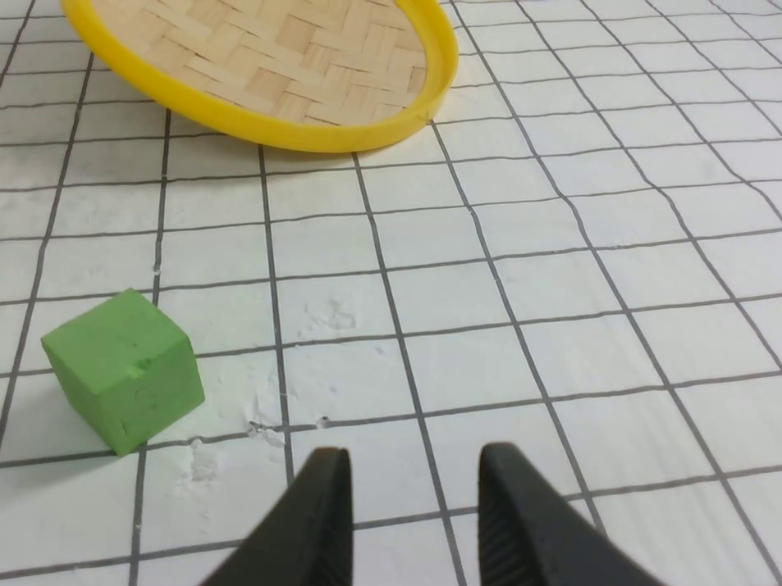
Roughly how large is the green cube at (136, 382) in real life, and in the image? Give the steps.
Actual size ≈ 4.7 cm
Endpoints: (87, 310), (168, 427)
Size in pixels = √((168 - 87)² + (427 - 310)²) = 142 px
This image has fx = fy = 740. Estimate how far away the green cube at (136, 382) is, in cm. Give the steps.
Distance = focal length · actual size / size in pixels = 740 · 4.7 / 142 = 24.5 cm
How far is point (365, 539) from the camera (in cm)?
22.9
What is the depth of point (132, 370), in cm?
23.2
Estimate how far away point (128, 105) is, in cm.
41.2
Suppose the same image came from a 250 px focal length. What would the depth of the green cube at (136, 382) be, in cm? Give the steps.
Distance = focal length · actual size / size in pixels = 250 · 4.7 / 142 = 8.3 cm
